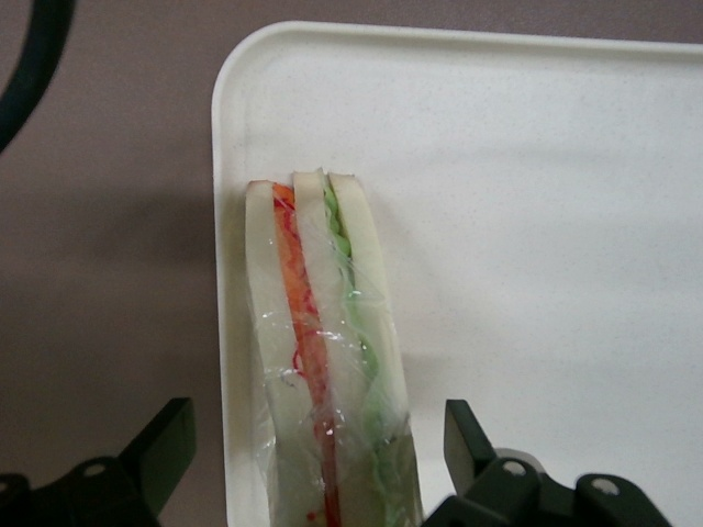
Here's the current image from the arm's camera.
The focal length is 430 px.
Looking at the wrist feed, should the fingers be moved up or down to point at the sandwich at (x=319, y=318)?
up
